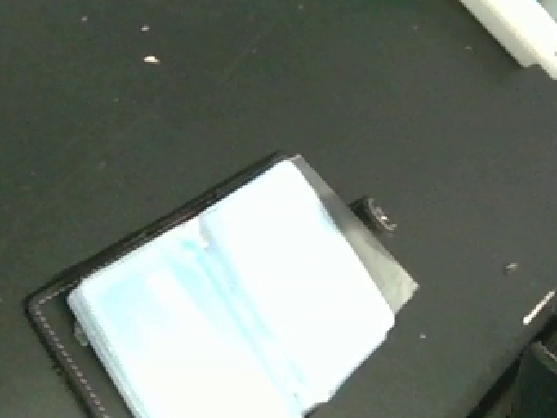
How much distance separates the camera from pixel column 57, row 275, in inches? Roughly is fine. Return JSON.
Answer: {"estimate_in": 9}
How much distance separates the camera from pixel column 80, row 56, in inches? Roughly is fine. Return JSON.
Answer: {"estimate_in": 11}
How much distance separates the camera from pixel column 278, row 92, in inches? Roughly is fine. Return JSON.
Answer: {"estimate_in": 14}
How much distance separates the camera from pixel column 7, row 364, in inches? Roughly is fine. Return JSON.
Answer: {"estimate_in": 9}
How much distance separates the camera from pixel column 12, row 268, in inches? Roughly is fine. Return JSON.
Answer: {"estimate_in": 9}
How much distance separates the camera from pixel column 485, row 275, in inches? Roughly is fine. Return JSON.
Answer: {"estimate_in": 15}
